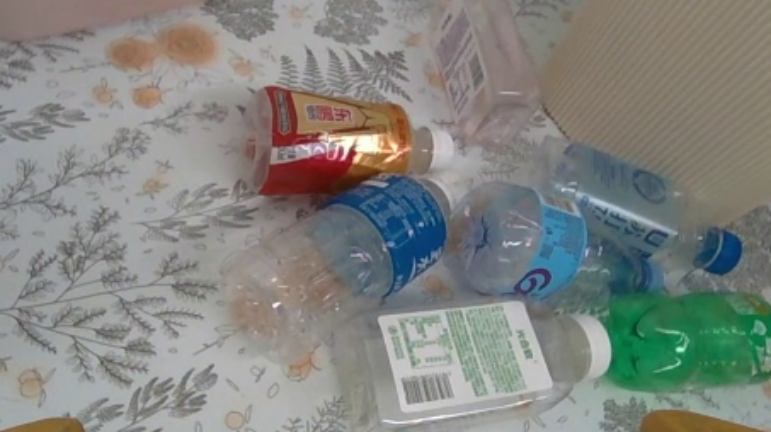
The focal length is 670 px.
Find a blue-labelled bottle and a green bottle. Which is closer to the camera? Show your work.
Blue-labelled bottle: pixel (342, 259), depth ≈ 35.6 cm
Green bottle: pixel (698, 339), depth ≈ 39.8 cm
Compare the depths: 35.6 < 39.8
Answer: blue-labelled bottle
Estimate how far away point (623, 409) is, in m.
0.421
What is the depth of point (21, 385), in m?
0.321
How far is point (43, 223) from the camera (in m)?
0.369
